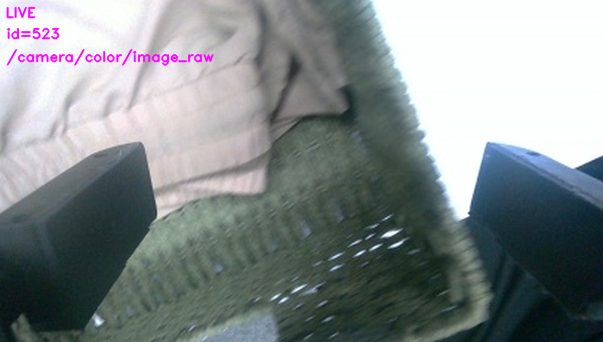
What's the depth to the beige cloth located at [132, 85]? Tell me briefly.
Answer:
Depth: 19.5 cm.
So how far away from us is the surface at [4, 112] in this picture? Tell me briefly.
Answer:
About 19.3 cm from the camera.
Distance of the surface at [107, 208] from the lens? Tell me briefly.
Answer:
6.8 cm.
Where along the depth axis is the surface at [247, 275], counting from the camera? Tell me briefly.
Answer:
Roughly 23.0 cm.
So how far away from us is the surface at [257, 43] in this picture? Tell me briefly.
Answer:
Close to 19.7 cm.
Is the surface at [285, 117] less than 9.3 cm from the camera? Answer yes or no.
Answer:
No.
